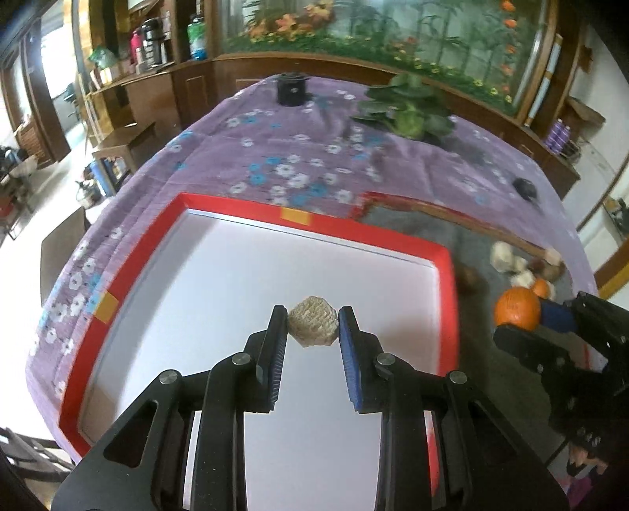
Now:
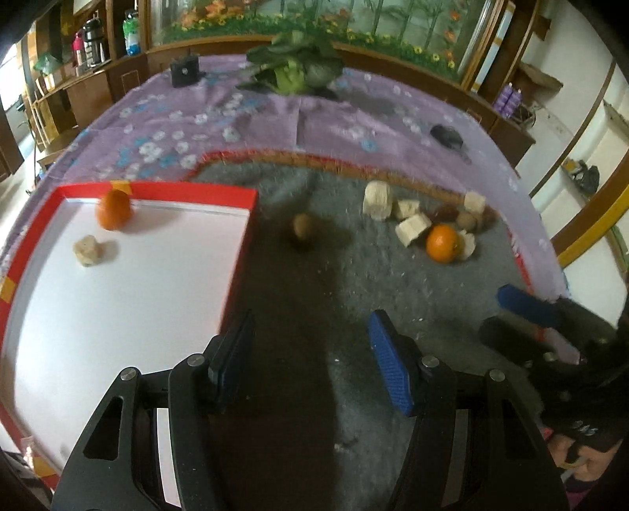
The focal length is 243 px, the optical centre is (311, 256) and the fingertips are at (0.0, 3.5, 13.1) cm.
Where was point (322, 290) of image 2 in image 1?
[478, 327]
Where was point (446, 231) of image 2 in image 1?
[542, 283]
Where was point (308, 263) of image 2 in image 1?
[469, 306]
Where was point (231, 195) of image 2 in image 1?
[421, 246]
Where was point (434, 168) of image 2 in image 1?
[524, 223]
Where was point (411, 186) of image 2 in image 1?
[515, 242]
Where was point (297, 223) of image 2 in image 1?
[468, 276]
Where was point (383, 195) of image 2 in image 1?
[509, 255]
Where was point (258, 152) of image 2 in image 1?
[414, 202]
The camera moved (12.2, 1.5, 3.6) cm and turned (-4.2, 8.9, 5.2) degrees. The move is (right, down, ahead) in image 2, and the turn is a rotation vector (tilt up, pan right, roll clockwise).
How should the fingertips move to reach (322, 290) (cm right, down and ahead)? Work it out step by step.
In image 1: (478, 327)
Lens distortion: too large to triangulate
Depth by eye ≈ 16.9 cm
Right of the camera = (x − centre x) × depth / focal length = (322 − 311) × 16.9 / 243 = 0.8 cm
Down from the camera = (y − centre y) × depth / focal length = (290 − 256) × 16.9 / 243 = 2.4 cm
Offset = (right, down, depth) − fingertips = (0.8, 2.4, 16.9) − (0.0, 3.5, 13.1) = (0.8, -1.1, 3.8) cm
Between the fingers? no
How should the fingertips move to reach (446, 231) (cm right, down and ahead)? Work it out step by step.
In image 1: (542, 283)
Lens distortion: too large to triangulate
Depth by eye ≈ 18.5 cm
Right of the camera ≈ 11.6 cm
Down from the camera ≈ -2.2 cm
Offset = (right, down, depth) − fingertips = (11.6, -2.2, 18.5) − (0.0, 3.5, 13.1) = (11.6, -5.7, 5.4) cm
Between the fingers? no
